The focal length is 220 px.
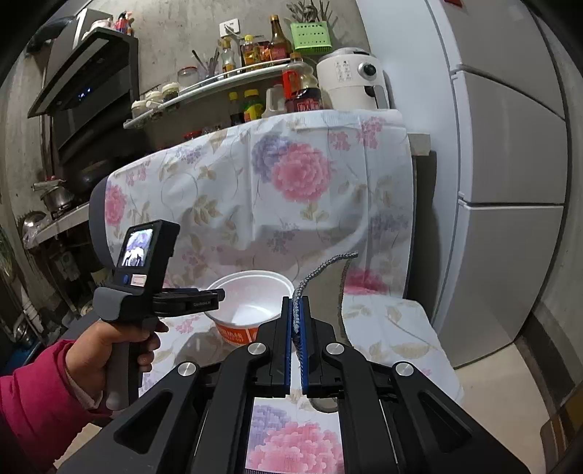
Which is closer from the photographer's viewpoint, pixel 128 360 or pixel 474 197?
pixel 128 360

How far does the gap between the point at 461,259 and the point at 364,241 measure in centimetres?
23.1

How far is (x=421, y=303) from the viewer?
0.586 metres

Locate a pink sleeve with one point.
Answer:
[36, 401]

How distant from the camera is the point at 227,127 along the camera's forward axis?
0.783m

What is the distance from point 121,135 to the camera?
2.561ft

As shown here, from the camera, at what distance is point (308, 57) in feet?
2.029

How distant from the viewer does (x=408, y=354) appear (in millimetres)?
258

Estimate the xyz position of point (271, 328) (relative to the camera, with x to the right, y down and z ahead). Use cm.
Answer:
(-1.0, 3.5, 9.5)

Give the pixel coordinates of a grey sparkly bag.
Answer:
(328,265)

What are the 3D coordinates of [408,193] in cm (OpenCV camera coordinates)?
(20.6, -9.9, 36.0)

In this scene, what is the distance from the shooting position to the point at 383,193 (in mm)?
371

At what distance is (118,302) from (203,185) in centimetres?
31.6

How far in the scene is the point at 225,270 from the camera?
1.579 feet

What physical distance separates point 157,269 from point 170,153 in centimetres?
35.3

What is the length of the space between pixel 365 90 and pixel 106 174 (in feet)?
3.709

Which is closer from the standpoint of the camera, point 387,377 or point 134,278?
point 387,377

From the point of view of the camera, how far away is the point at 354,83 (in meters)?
0.515

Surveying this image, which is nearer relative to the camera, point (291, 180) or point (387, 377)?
point (387, 377)
